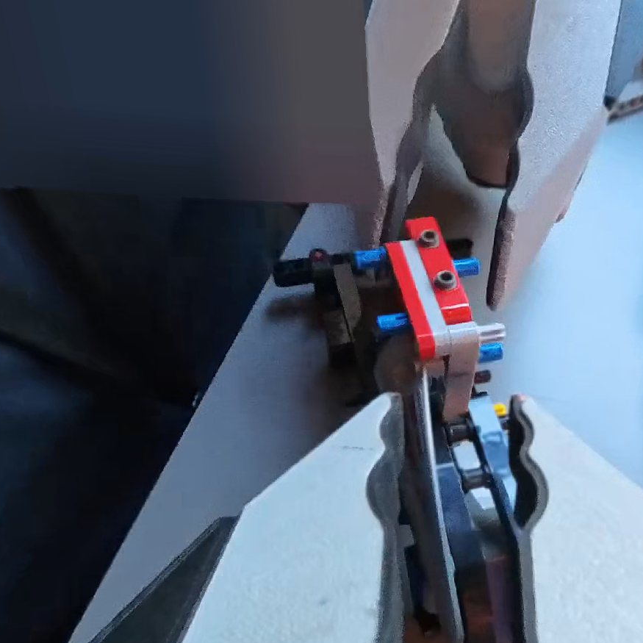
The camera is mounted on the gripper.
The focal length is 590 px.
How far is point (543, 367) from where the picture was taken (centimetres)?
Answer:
I'd estimate 24.6 cm.
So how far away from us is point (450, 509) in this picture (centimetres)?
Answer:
14.0 cm, roughly.
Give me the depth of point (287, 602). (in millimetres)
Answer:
It's about 76 mm away.
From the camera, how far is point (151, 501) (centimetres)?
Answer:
About 22.3 cm from the camera.
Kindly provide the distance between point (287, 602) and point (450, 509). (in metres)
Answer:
They're about 0.075 m apart.
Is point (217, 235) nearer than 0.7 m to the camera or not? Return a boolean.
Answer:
True
